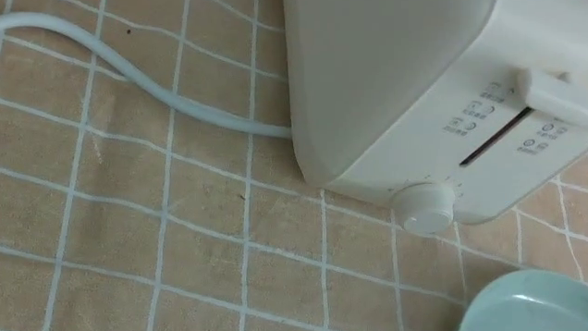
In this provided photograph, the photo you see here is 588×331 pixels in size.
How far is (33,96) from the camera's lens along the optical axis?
15.96 inches

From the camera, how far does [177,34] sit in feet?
1.567

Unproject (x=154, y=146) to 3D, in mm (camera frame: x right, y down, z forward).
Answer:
(-72, -10, 431)

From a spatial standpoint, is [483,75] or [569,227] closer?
[483,75]

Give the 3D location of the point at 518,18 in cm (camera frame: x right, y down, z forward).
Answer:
(9.0, -5.9, 35.6)

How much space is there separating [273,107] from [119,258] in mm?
142

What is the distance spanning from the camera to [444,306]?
48.0 cm

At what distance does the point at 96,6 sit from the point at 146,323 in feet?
0.594

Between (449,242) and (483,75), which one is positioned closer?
(483,75)

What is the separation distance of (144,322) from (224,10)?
0.211 m

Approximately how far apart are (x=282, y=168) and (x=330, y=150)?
0.183ft

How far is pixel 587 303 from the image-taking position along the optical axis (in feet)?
1.713

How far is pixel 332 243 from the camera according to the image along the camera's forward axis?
46.2 cm

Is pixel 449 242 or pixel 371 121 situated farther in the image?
pixel 449 242

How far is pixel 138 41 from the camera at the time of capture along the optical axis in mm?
459

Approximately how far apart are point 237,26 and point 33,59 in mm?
137

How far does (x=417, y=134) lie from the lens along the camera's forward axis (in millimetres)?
398

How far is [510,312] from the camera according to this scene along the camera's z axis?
1.627 ft

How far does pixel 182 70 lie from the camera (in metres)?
0.466

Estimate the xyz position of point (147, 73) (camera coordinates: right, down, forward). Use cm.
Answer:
(-7.9, -5.0, 45.0)

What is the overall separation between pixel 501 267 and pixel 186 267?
0.213 metres
